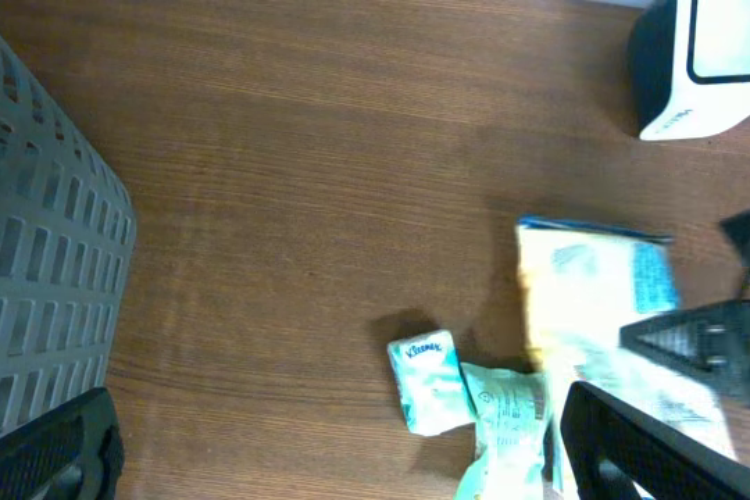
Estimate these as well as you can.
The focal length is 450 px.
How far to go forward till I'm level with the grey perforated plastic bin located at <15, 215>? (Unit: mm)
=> About 121 mm.
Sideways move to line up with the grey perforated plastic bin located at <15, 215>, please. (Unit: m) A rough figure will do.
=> 0.15 m left.
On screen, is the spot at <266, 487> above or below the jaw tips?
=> Below.
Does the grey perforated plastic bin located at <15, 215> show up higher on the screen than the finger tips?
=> Yes.
